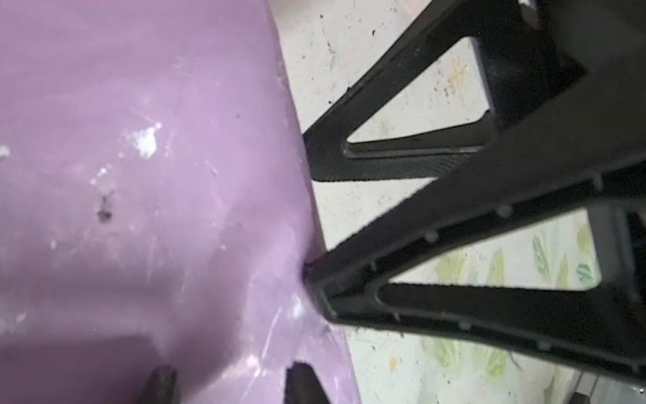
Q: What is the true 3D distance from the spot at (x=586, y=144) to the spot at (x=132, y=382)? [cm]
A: roughly 8.7 cm
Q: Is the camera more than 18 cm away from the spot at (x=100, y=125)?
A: no
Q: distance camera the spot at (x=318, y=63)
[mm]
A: roughly 243 mm
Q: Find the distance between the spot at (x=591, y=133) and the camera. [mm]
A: roughly 94 mm
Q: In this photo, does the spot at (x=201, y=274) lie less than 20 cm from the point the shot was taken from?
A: yes
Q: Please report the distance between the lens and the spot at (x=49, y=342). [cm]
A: roughly 8.0 cm
